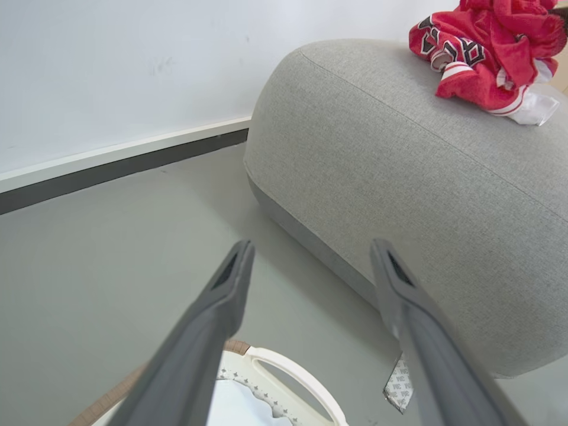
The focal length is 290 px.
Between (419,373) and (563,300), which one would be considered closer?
(419,373)

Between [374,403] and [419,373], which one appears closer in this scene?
[419,373]

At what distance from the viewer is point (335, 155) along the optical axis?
39.1cm

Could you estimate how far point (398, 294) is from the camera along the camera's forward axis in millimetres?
77

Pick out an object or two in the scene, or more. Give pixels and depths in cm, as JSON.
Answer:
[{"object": "clothing", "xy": [482, 54], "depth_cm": 32.5}, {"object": "seat", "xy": [429, 196], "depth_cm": 33.0}]

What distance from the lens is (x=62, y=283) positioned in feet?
1.402

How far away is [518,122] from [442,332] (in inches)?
16.25

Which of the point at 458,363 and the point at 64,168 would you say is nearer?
the point at 458,363

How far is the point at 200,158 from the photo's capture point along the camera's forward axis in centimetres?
71.8

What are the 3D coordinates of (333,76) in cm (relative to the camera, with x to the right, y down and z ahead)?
(6.7, -18.4, 38.8)

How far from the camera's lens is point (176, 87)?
0.574 metres

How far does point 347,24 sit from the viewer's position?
806mm

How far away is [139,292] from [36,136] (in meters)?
0.284

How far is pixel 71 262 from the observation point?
1.488 ft

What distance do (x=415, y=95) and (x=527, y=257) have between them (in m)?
0.231

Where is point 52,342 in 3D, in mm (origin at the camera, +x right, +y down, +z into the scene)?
(-297, 166, 371)

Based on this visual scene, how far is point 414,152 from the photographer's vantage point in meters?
0.336

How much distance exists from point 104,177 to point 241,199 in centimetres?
26.4
